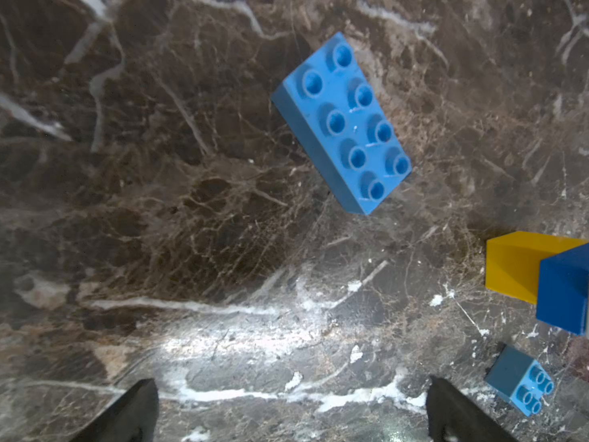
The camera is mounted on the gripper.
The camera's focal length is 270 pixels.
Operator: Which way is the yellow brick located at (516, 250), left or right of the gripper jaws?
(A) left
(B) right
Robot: (B)
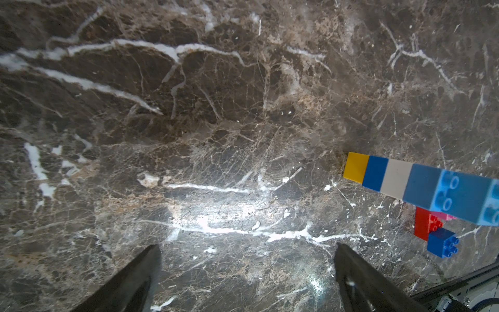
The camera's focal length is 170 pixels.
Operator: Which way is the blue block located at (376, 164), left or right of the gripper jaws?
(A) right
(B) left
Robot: (A)
